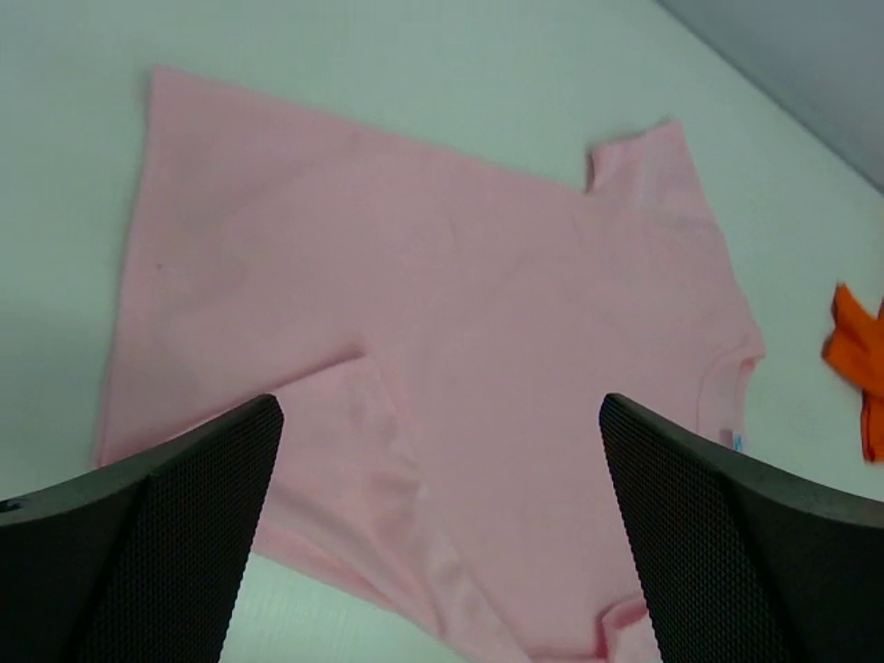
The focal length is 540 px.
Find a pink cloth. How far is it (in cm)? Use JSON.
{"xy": [439, 310], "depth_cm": 42.4}
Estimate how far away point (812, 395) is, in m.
0.614
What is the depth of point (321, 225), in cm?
39.1
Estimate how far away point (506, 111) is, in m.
0.475
